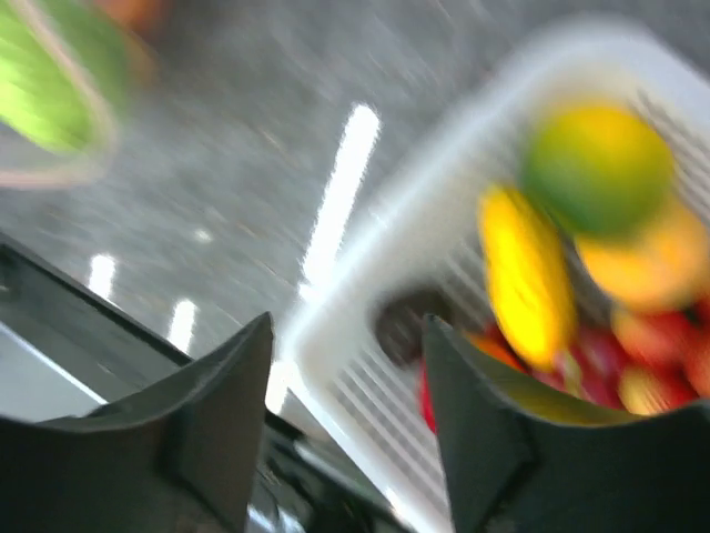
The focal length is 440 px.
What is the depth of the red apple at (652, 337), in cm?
25.4
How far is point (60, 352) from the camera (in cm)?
56.2
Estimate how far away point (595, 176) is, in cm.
19.8
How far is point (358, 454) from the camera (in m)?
0.28
